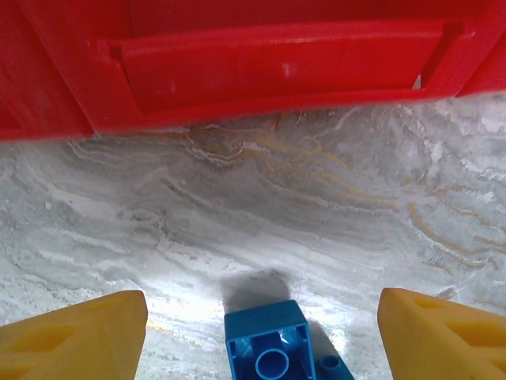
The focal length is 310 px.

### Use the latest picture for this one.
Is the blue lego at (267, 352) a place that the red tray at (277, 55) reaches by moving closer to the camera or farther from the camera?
farther

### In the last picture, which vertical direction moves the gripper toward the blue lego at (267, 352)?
down

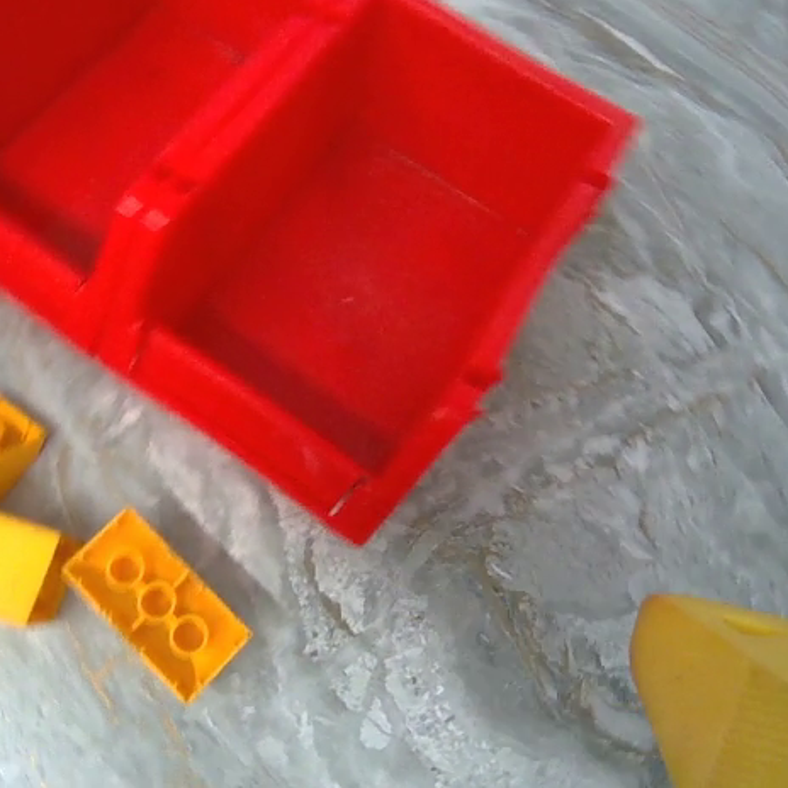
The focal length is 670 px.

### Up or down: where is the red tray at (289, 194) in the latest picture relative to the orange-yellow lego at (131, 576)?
up

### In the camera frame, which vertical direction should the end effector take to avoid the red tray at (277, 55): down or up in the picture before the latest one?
down

